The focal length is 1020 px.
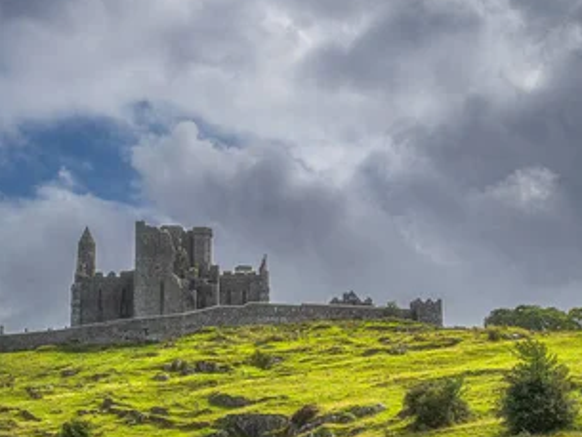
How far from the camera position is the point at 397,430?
71.1 meters

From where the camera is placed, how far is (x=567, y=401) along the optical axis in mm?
63125

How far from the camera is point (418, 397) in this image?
72.0 meters

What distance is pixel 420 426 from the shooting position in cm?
7039

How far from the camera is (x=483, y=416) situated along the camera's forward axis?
7150 centimetres

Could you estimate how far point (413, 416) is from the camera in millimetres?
74028

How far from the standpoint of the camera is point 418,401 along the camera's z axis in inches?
2813

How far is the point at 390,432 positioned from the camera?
233 ft
